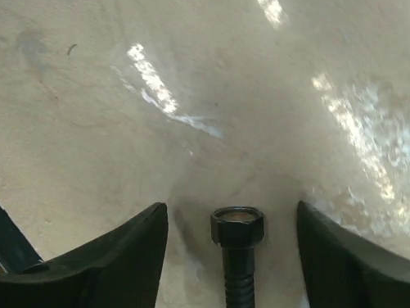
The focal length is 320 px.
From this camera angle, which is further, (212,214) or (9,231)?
(9,231)

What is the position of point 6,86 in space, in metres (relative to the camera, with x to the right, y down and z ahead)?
(-0.100, -0.034, 0.172)

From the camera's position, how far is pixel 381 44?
0.431ft

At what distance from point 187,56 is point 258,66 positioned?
0.108 feet

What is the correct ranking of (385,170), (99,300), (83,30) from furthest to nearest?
(83,30), (385,170), (99,300)

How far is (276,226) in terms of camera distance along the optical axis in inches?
5.96

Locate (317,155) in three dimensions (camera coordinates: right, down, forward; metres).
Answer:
(0.051, 0.000, 0.143)

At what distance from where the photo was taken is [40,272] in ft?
0.236

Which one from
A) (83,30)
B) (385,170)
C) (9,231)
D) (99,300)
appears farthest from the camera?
(9,231)

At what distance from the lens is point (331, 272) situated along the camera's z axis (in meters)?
0.091

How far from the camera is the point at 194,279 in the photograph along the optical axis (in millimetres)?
164

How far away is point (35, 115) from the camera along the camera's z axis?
0.171 m

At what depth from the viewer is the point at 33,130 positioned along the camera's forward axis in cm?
17.3

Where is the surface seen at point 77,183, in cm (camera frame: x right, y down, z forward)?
(-6.6, 1.6, 17.1)

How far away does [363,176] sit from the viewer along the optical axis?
0.140m

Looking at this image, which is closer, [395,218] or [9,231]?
[395,218]

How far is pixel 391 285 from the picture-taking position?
0.055 meters

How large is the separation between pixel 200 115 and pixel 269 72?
0.037 m

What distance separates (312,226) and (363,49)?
0.079 meters

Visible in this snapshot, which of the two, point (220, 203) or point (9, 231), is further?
point (9, 231)

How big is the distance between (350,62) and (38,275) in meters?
0.135

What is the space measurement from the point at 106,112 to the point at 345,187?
12.0 centimetres

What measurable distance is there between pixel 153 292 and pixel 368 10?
14.3 centimetres
